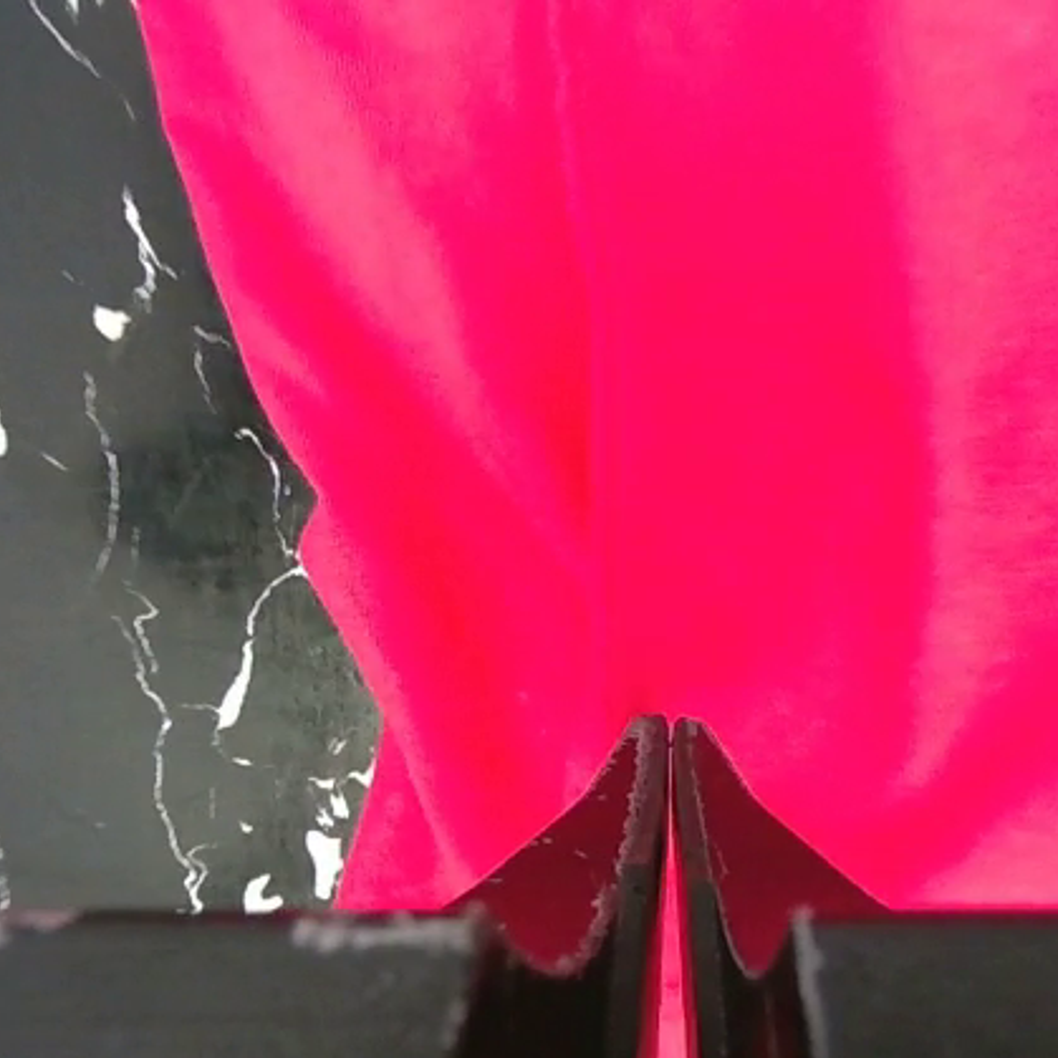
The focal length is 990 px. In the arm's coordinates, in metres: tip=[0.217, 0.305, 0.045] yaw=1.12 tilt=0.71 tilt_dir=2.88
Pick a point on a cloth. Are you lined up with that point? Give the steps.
Cloth: pixel (864, 385)
Spot straight below the gripper: (689, 701)
Error right in the picture ≈ 0.028 m
Error up in the picture ≈ 0.054 m
Picture right, in the arm's axes = (cos(yaw), sin(yaw)) = (cos(1.12), sin(1.12)) = (0.436, 0.900)
Picture up, in the arm's axes = (-sin(yaw), cos(yaw)) = (-0.900, 0.436)
Move = error right × picture right + error up × picture up = 0.028 × (0.436, 0.900) + 0.054 × (-0.900, 0.436) = (-0.036, 0.049) m
Goal = tip + move = (0.217, 0.305) + (-0.036, 0.049) = (0.181, 0.354) m
Length of the move = √((-0.036)² + 0.049²) = 0.061 m
Lined up (within 0.02 m)? 0.061 ≥ 0.02, so no
